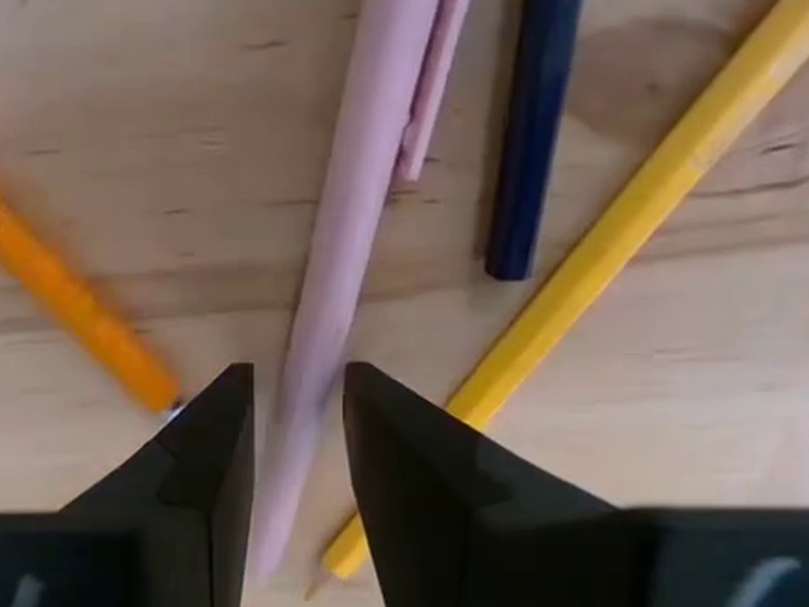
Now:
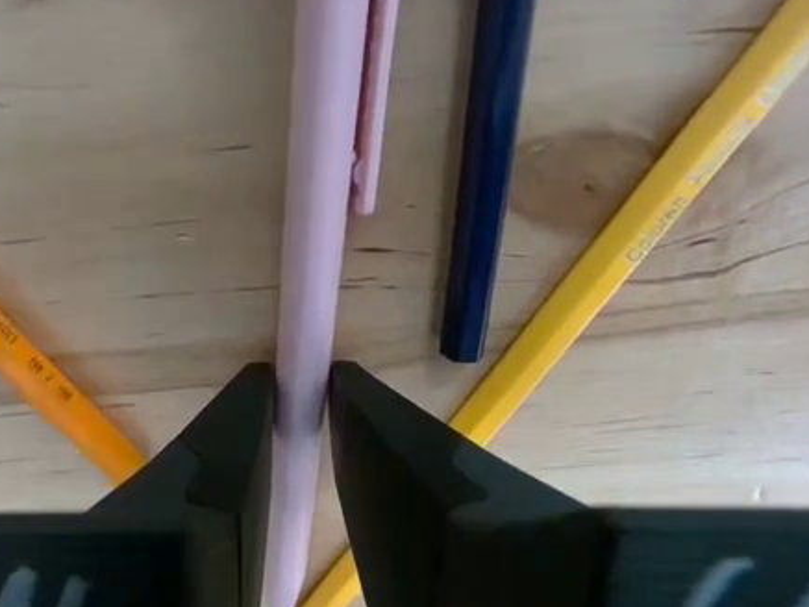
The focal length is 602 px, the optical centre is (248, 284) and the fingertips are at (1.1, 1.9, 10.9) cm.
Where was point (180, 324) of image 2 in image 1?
[211, 243]
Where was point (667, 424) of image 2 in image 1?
[725, 355]
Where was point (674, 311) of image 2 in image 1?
[741, 228]
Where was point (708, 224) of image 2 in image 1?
[785, 129]
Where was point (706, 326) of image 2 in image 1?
[774, 245]
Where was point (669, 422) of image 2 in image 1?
[727, 353]
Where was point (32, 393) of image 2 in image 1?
[56, 318]
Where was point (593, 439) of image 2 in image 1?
[644, 370]
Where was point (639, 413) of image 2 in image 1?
[694, 343]
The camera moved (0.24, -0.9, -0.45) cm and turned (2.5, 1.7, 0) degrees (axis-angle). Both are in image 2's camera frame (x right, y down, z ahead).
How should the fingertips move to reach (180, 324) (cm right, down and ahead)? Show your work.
Same point in image 1: (211, 243)
Lens distortion: small
With the camera's turn undone = (211, 243) rotated by (-2.5, -1.7, 0) degrees = (193, 269)
Shift in y = 269 - 324 = -55 px
Pixels from centre = 269 - 284 = -15 px
Depth = (focal length * move down - pixels from centre * move ahead) / shift = (602 * (-0.9) - (-15) * (-0.45)) / (-55) = (-541.8 - 6.75) / (-55) = -548.55 / (-55) = 10.0 cm
Right of the camera = (x - centre x) * depth / focal length = (180 - 248) * 10.0 / 602 = -1.1 cm
Down from the camera = (y - centre y) * depth / focal length = (324 - 284) * 10.0 / 602 = 0.7 cm
Offset = (right, down, depth) - fingertips = (-1.1, 0.7, 10.0) - (1.1, 1.9, 10.9) = (-2.2, -1.2, -0.9) cm
Between the fingers? maybe
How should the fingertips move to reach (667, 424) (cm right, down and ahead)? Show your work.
Same point in image 1: (725, 355)
Lens distortion: small
With the camera's turn undone = (725, 355) rotated by (-2.5, -1.7, 0) degrees = (699, 380)
Shift in y = 380 - 424 = -44 px
Pixels from centre = 380 - 284 = 96 px
Depth = (focal length * move down - pixels from centre * move ahead) / shift = (602 * (-0.9) - 96 * (-0.45)) / (-44) = (-541.8 - (-43.2)) / (-44) = -498.6 / (-44) = 11.3 cm
Right of the camera ~ 8.0 cm
Down from the camera ~ 2.7 cm
Offset = (right, down, depth) - fingertips = (8.0, 2.7, 11.3) - (1.1, 1.9, 10.9) = (6.9, 0.8, 0.4) cm
Between the fingers? no
